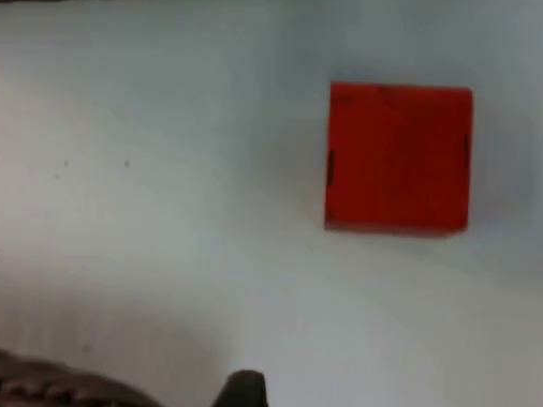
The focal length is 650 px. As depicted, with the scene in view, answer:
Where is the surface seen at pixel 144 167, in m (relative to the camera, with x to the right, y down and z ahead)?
(-0.054, -0.015, 0.284)

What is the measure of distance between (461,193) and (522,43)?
3.63 inches

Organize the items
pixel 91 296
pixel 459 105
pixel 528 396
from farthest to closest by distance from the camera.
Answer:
1. pixel 91 296
2. pixel 528 396
3. pixel 459 105

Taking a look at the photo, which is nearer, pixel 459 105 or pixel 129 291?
pixel 459 105

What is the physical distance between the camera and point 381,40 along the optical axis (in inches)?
11.15

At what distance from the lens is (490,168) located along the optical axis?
27.3 centimetres

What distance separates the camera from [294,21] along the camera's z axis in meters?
0.287

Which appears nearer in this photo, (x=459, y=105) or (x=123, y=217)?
(x=459, y=105)

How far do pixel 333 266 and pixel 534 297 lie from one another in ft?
0.274

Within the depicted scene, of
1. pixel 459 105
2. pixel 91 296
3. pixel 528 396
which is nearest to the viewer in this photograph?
pixel 459 105

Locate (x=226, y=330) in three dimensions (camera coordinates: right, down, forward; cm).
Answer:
(-1.9, 5.4, 27.3)

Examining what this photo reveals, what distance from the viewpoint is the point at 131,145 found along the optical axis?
0.286m

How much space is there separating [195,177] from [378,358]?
10.9cm

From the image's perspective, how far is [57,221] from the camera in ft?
0.933

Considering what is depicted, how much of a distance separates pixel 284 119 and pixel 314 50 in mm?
32

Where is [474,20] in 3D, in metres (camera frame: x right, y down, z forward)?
(0.086, -0.077, 0.281)

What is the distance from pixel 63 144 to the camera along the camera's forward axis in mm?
288

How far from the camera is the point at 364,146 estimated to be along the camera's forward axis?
0.755 feet

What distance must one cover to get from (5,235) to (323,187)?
0.450 ft

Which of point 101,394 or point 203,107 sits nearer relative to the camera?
point 101,394

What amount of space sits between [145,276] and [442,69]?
6.07 inches

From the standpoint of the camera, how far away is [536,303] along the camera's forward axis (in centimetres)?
26.4

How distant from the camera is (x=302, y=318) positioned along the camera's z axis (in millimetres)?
271
